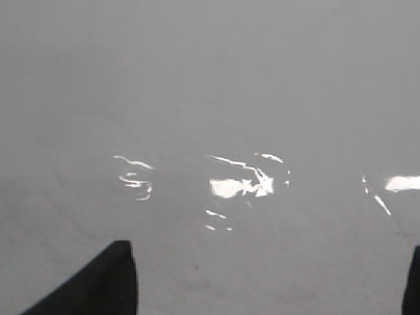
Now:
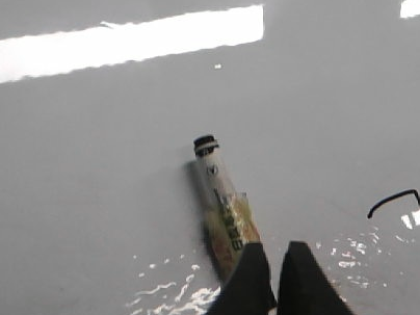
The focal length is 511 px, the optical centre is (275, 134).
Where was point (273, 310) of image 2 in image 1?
on the gripper
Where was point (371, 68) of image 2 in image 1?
out of view
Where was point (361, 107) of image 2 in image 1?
out of view
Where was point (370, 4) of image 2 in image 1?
out of view
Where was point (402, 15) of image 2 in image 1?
out of view
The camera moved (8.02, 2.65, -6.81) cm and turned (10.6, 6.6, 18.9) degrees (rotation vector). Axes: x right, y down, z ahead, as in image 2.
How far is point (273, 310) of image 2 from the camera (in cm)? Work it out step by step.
In image 1: it moves with the camera, so can't triangulate
Depth by eye ≈ 10.5 cm
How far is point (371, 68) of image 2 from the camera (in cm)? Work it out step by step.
In image 1: out of view, so can't triangulate
Depth by eye ≈ 39.3 cm
